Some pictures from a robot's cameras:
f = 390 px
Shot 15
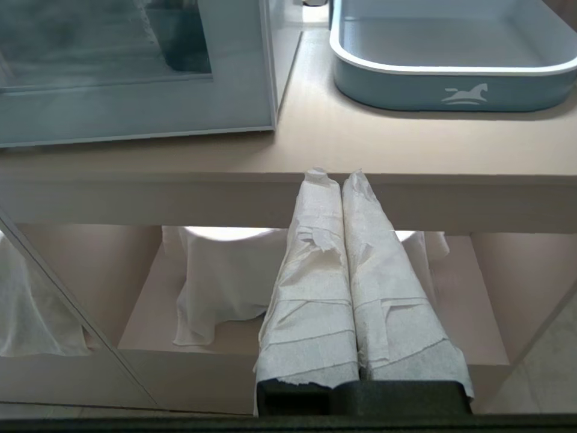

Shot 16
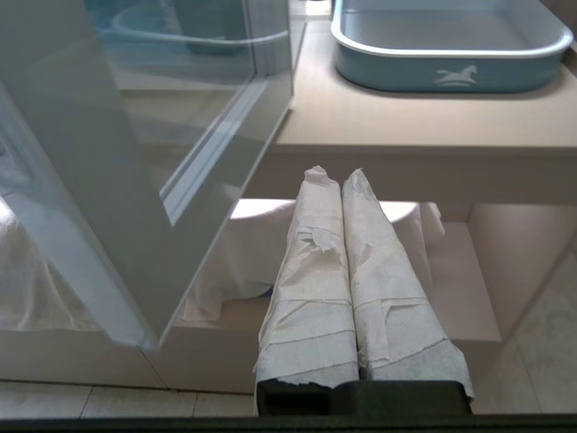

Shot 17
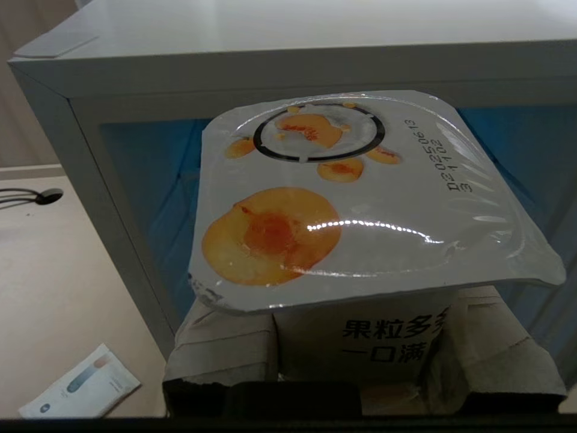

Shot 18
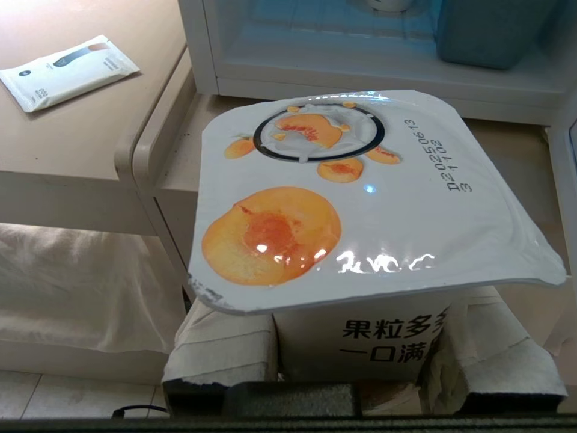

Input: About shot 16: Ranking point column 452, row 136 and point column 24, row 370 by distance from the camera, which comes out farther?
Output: point column 24, row 370
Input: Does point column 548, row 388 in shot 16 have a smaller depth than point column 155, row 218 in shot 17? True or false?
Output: false
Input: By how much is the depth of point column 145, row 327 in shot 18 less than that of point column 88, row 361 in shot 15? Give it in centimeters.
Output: 15.4
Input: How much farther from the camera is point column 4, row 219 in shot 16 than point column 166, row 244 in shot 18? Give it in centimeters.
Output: 41.6
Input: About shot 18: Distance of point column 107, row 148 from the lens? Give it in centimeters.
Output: 36.8
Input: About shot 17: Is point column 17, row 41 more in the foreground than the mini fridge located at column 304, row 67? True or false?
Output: false
